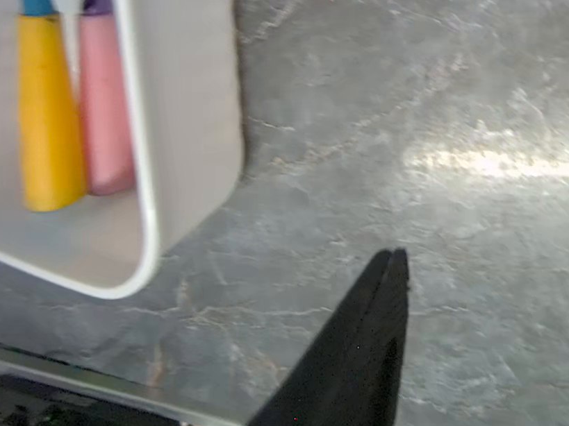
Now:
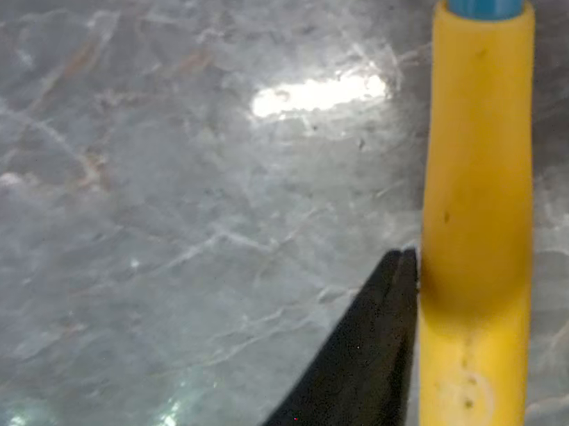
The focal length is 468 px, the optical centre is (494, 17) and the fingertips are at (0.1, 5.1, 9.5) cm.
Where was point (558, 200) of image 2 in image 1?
out of view
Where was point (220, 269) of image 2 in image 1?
out of view
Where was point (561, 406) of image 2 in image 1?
out of view
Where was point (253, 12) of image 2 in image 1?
out of view
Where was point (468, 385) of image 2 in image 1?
out of view
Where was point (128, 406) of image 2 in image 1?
[497, 287]
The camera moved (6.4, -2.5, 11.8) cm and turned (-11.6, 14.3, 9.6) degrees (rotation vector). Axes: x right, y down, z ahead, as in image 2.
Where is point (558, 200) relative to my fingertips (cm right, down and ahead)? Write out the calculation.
In image 1: out of view, so can't triangulate
Depth ≈ 10.8 cm
Right of the camera ≈ 1.5 cm
Down from the camera ≈ 3.9 cm
Offset = (right, down, depth) − fingertips = (1.5, 3.9, 10.8) − (0.1, 5.1, 9.5) = (1.4, -1.2, 1.3) cm
Between the fingers? no
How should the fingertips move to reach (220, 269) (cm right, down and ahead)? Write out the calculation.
In image 1: out of view, so can't triangulate
Depth ≈ 11.6 cm
Right of the camera ≈ -6.8 cm
Down from the camera ≈ 5.9 cm
Offset = (right, down, depth) − fingertips = (-6.8, 5.9, 11.6) − (0.1, 5.1, 9.5) = (-6.9, 0.8, 2.1) cm
Between the fingers? no
